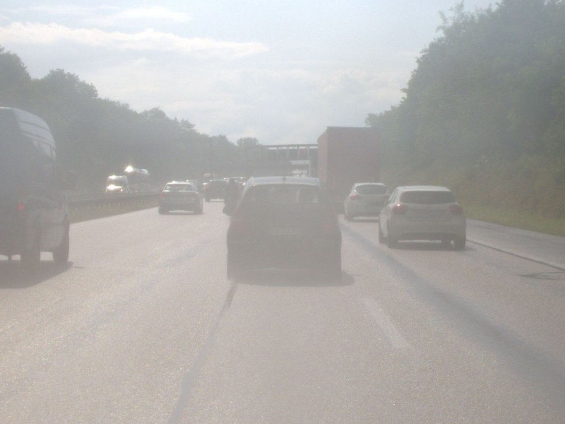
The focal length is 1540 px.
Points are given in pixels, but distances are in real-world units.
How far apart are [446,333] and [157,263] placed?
41.4 feet

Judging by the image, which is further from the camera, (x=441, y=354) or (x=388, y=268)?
(x=388, y=268)

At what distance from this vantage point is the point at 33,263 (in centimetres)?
2379

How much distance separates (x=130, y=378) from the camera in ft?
38.4

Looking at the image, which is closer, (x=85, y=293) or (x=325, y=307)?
(x=325, y=307)

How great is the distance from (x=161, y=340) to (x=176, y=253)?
16441mm

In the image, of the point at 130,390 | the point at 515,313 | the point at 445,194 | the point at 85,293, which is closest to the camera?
the point at 130,390

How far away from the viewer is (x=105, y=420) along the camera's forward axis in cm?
956

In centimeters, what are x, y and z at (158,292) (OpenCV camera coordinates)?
(-161, 104, 2010)

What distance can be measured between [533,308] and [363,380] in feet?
23.1

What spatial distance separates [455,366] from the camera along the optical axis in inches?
499

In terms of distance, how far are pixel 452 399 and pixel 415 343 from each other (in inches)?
142

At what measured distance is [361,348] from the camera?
13911 mm

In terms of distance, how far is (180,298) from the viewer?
19583mm

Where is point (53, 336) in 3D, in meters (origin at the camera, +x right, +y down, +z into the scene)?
(-2.20, 1.19, 14.87)

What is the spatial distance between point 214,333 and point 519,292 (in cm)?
675

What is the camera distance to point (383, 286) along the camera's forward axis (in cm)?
2175

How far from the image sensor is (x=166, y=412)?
32.3 ft

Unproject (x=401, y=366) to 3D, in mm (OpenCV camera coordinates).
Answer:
(966, 1241, 12529)

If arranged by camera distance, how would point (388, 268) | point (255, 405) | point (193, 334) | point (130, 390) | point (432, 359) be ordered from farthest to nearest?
point (388, 268) → point (193, 334) → point (432, 359) → point (130, 390) → point (255, 405)

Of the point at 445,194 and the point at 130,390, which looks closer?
the point at 130,390

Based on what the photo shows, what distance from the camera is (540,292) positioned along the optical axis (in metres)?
20.4

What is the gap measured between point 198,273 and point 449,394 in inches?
548
